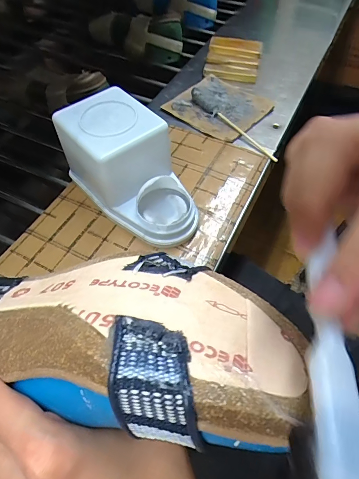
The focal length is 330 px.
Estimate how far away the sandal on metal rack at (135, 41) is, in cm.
71.7
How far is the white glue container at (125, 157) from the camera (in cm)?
39.2
